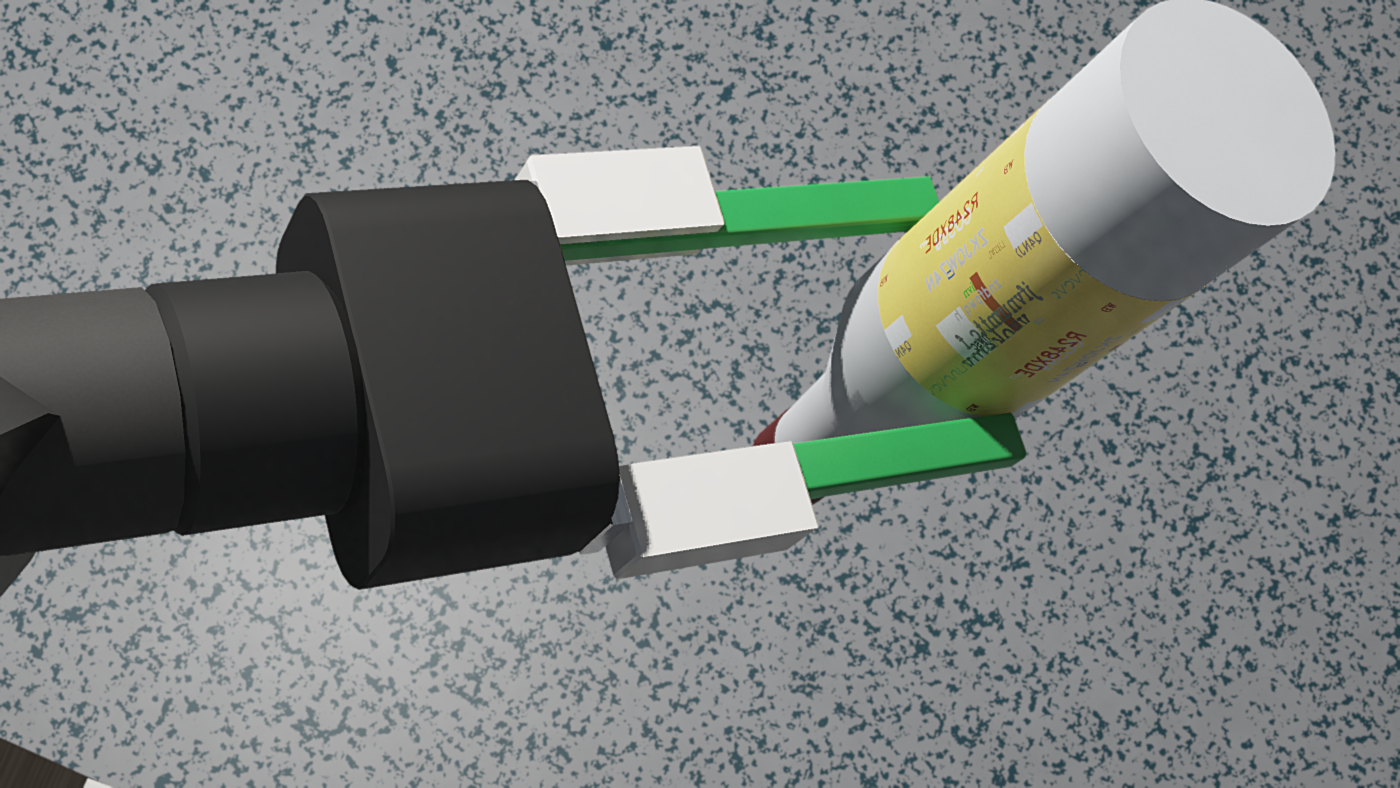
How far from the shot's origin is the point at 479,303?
0.446 metres

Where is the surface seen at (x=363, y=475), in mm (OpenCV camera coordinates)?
(-76, 19, 435)

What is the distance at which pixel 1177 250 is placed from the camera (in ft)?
1.450

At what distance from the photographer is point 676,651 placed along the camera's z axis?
71.07 inches

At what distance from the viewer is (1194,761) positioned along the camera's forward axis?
5.965 feet

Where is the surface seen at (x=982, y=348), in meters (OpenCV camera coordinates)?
(0.073, -0.012, 0.497)

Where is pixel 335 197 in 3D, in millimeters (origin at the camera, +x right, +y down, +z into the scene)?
(-85, -46, 445)

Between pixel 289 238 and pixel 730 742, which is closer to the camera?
pixel 289 238

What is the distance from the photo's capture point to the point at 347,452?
0.426 metres

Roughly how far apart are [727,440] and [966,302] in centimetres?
138.0

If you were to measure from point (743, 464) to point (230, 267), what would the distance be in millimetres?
1482

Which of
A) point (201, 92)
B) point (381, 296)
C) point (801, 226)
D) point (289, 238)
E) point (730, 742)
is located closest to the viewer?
point (381, 296)

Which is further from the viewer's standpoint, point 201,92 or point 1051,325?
point 201,92

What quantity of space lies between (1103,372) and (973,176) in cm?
146.9

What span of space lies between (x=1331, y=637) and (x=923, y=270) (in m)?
1.494

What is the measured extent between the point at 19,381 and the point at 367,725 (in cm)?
141.1

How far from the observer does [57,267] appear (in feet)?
6.104

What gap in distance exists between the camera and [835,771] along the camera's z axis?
1.786 meters

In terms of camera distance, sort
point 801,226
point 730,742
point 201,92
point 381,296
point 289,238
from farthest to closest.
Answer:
point 201,92 → point 730,742 → point 801,226 → point 289,238 → point 381,296

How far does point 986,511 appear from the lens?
1872mm

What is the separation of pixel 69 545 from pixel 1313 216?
5.817 ft

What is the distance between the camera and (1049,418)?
1905mm
